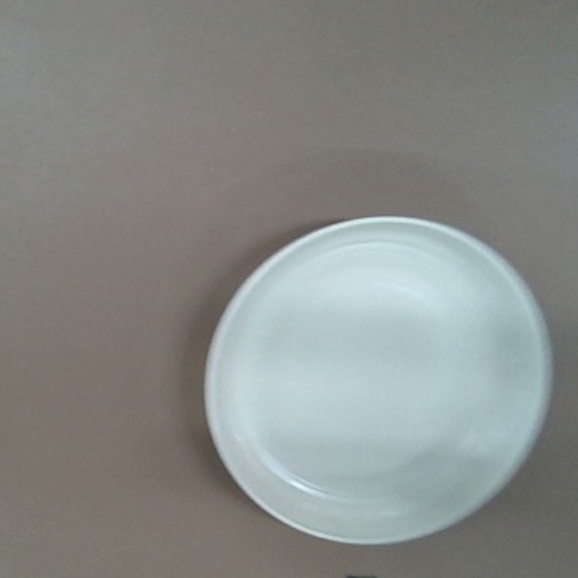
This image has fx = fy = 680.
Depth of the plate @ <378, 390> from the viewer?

In this image, the depth of the plate @ <378, 390> is roughly 41.3 cm.

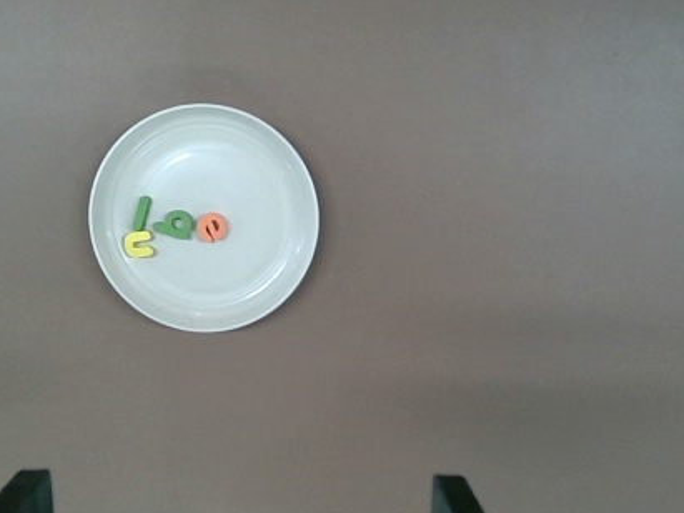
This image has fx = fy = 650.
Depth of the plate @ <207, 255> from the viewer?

In this image, the depth of the plate @ <207, 255> is roughly 58.2 cm.

